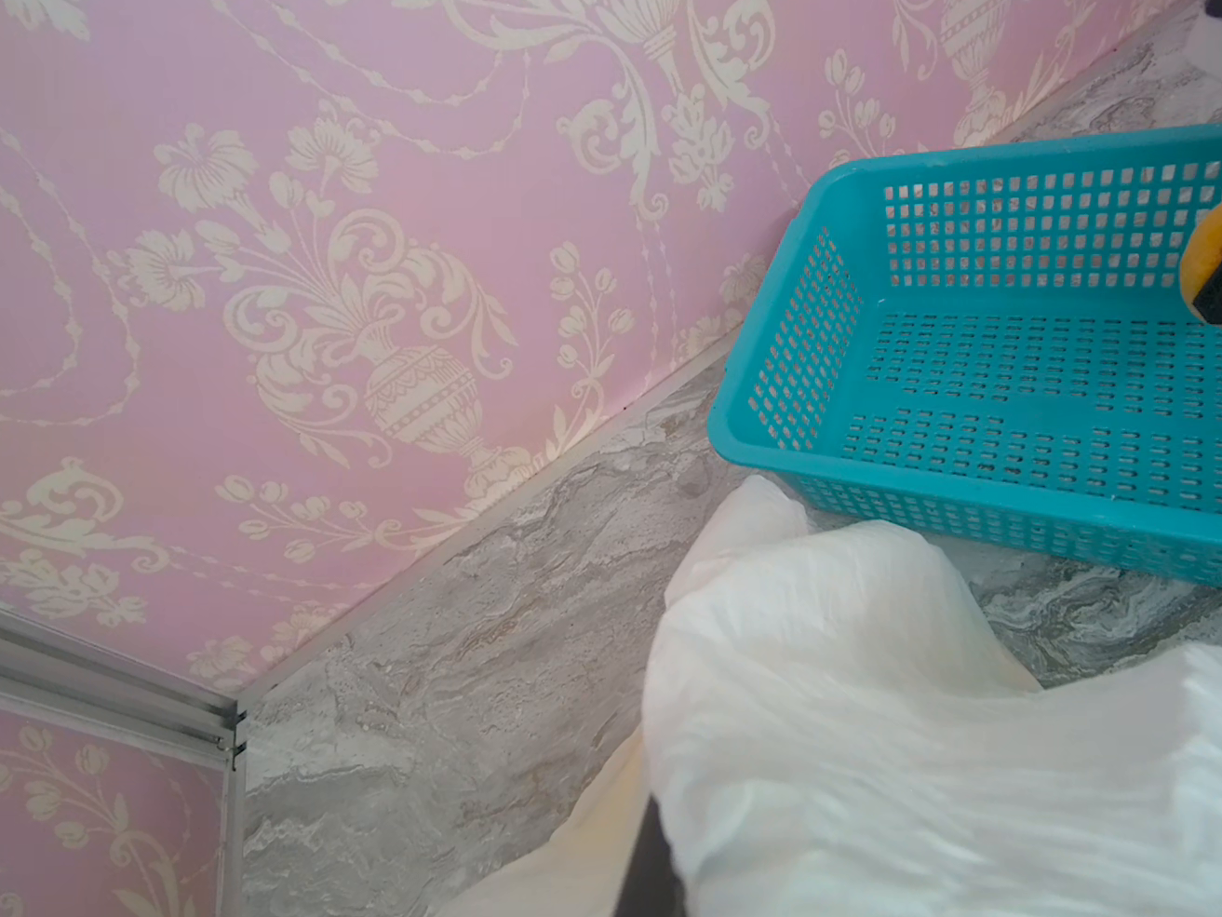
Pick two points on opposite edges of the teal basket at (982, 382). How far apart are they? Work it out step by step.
Actual size ≈ 25.4 cm
Edge pixels: (1151, 132), (1151, 572)
Size in the image = 572 - 132 = 440 px
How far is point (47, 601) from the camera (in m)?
0.454
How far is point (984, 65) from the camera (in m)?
0.590
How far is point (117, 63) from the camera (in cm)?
32.5
